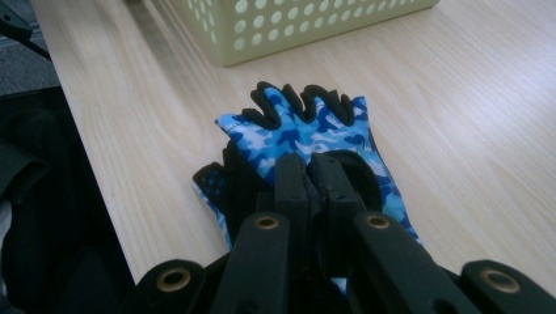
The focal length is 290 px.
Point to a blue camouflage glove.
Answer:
(308,128)

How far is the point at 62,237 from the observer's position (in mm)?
243

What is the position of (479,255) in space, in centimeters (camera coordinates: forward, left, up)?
(18.2, -13.1, -6.3)

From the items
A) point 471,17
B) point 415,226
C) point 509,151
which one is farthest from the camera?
point 471,17

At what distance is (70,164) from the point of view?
0.891 ft

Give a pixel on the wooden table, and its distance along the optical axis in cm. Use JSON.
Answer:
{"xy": [459, 98], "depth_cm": 25.1}

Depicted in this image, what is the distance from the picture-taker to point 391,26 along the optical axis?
28.9 cm

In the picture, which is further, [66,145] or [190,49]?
[66,145]

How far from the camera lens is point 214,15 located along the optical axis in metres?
0.19

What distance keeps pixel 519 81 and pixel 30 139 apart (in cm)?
48.1

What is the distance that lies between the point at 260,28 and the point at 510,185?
0.22 meters

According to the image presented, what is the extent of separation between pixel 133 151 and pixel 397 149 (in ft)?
0.61

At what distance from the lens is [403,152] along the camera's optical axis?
0.701 ft

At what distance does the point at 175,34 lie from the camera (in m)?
0.24

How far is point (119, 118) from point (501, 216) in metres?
0.28

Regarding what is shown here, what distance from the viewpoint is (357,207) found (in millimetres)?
77

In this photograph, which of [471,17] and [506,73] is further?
[471,17]

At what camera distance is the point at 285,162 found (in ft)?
0.33

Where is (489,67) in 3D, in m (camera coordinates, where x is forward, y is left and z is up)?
(0.280, -0.211, 0.090)
